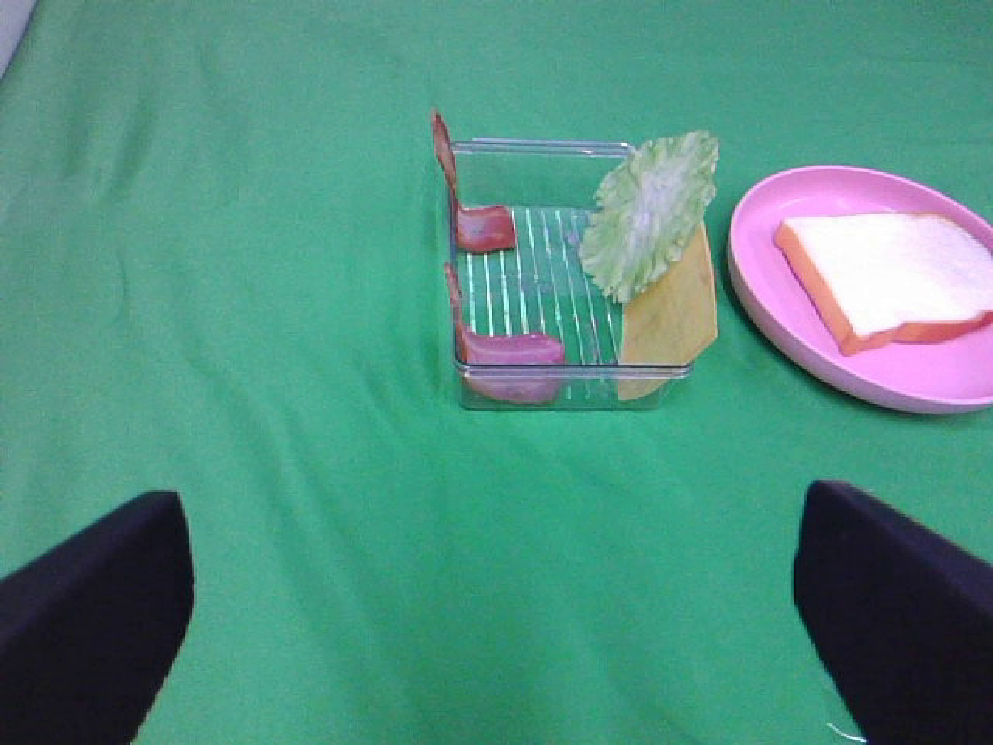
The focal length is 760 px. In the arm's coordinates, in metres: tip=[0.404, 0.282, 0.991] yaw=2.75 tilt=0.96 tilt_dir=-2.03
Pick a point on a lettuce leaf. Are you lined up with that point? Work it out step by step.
Lettuce leaf: at (653, 197)
Where the gripper would land, going straight down: (419, 744)
Gap right in the image ≈ 0.131 m
Gap up in the image ≈ 0.304 m
Image right, in the arm's axes = (cos(yaw), sin(yaw)) = (cos(2.75), sin(2.75)) = (-0.924, 0.382)
Image up, in the arm's axes = (-sin(yaw), cos(yaw)) = (-0.382, -0.924)
Move = gap right × image right + gap up × image up = 0.131 × (-0.924, 0.382) + 0.304 × (-0.382, -0.924) = (-0.237, -0.231) m
New position = tip + move = (0.404, 0.282) + (-0.237, -0.231) = (0.167, 0.051) m
Length of the move = √((-0.237)² + (-0.231)²) = 0.331 m
Lined up (within 0.02 m)? 0.331 ≥ 0.02, so no
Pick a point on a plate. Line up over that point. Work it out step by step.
Plate: at (922, 379)
Where the gripper would land, going straight down: (419, 744)
Gap right in the image ≈ 0.300 m
Gap up in the image ≈ 0.205 m
Image right, in the arm's axes = (cos(yaw), sin(yaw)) = (cos(2.75), sin(2.75)) = (-0.924, 0.382)
Image up, in the arm's axes = (-sin(yaw), cos(yaw)) = (-0.382, -0.924)
Move = gap right × image right + gap up × image up = 0.300 × (-0.924, 0.382) + 0.205 × (-0.382, -0.924) = (-0.356, -0.075) m
New position = tip + move = (0.404, 0.282) + (-0.356, -0.075) = (0.048, 0.207) m
Length of the move = √((-0.356)² + (-0.075)²) = 0.364 m
Lined up to begin with (within 0.02 m)? 0.364 ≥ 0.02, so no
